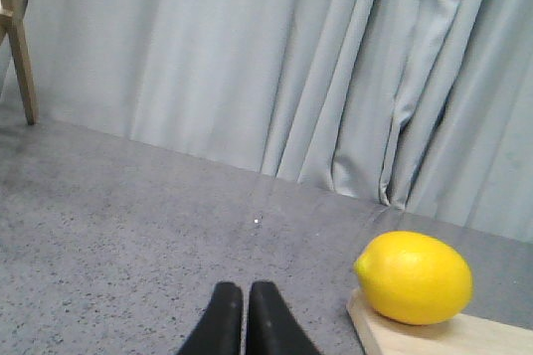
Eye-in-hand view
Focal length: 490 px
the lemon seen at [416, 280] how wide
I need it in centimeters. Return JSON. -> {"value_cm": 8.3}
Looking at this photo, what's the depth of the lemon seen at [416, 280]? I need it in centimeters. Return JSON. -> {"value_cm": 33.4}
